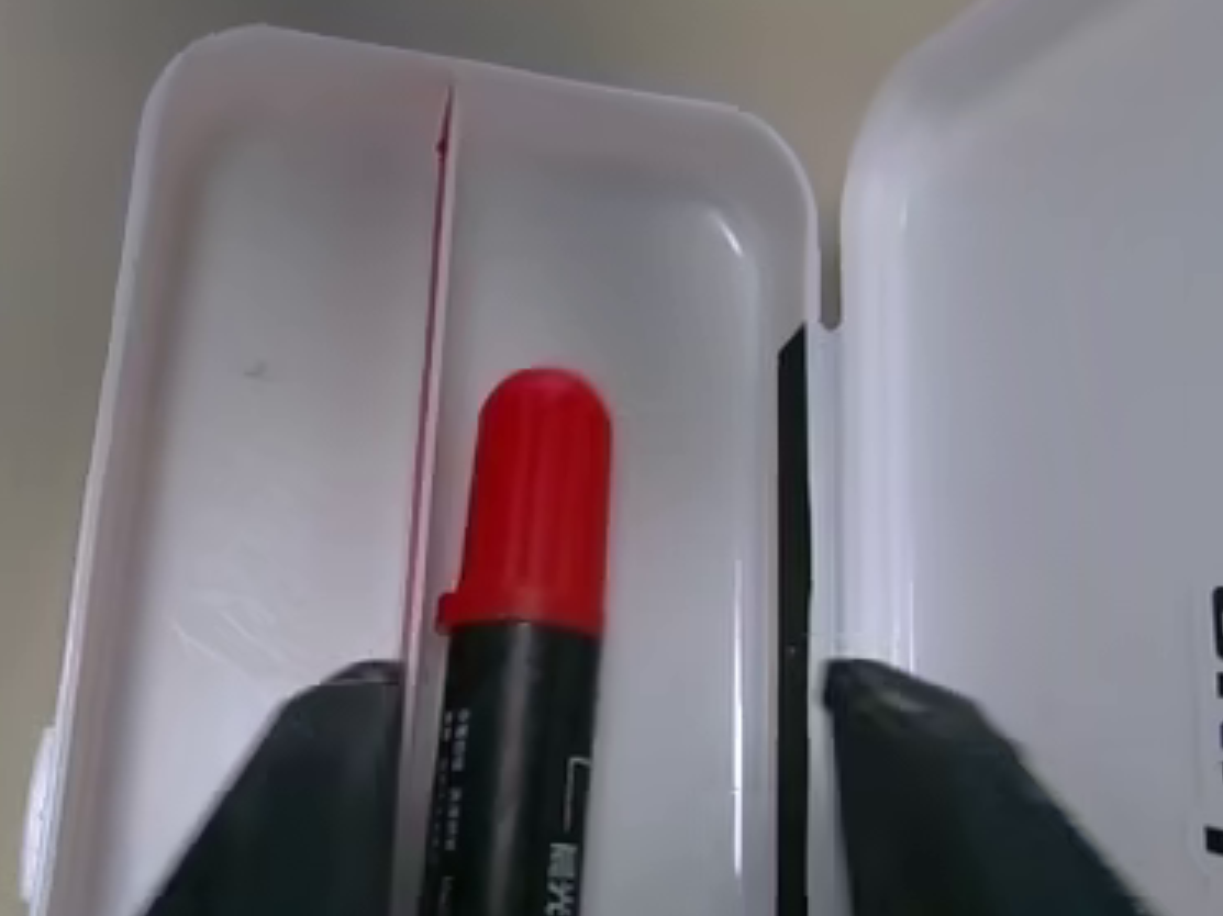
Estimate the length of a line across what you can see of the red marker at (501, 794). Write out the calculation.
True size ≈ 1.6 cm
Edges: (437, 789), (585, 802)
Size in the image = √((585 − 437)² + (802 − 789)²) = 149 px
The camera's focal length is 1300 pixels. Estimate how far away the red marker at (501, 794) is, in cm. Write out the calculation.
Depth = focal length × true size ÷ size in the image = 1300 × 1.6 ÷ 149 = 14.0 cm
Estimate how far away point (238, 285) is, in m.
0.17
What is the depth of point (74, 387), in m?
0.17
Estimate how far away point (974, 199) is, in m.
0.15
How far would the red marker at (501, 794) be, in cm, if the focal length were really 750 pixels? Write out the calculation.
Depth = focal length × true size ÷ size in the image = 750 × 1.6 ÷ 149 = 8.1 cm
